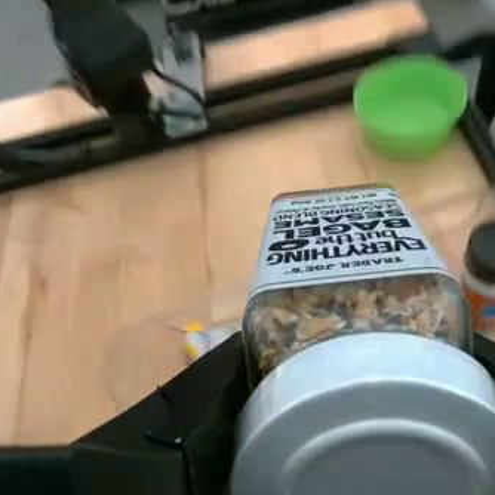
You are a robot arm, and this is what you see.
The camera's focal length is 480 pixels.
Q1. Compute the depth of the green bowl in camera coordinates. Measure in meters. Format: JSON
A1. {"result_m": 0.543}

Q2. Hey, how wide's the green bowl, in meters? Format: JSON
A2. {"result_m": 0.117}

